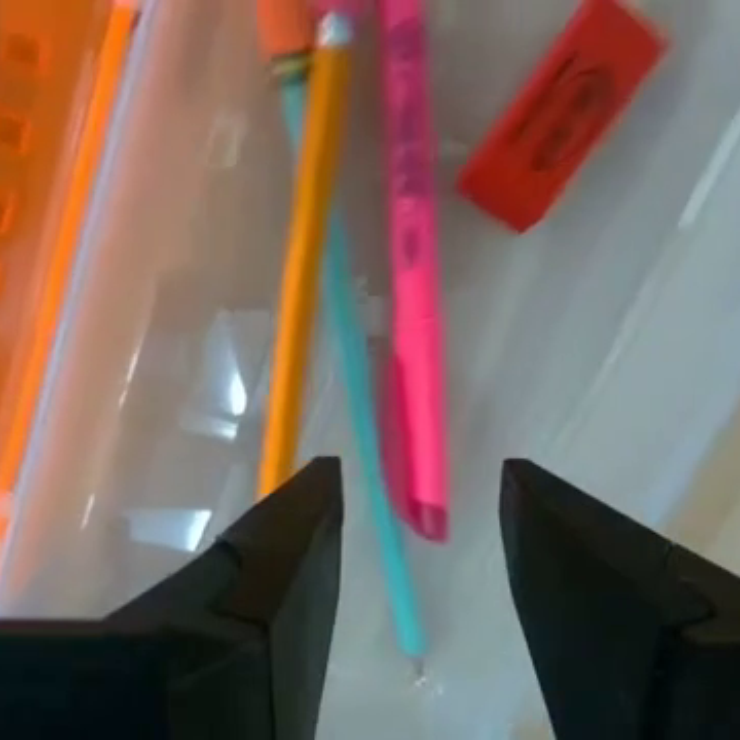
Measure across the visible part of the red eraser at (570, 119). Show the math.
Physical size: about 2.1 cm
Opposite edges: (525, 86), (600, 141)
Size in pixels = sqrt((600 - 525)^2 + (141 - 86)^2) = 93 px
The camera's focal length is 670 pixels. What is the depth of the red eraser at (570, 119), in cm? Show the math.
Distance = focal length * physical size / size in pixels = 670 * 2.1 / 93 = 15.1 cm
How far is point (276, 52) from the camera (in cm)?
13.5
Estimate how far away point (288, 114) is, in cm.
14.2
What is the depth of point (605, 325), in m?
0.179
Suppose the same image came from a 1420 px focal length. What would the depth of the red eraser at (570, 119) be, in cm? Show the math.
Distance = focal length * physical size / size in pixels = 1420 * 2.1 / 93 = 32.1 cm
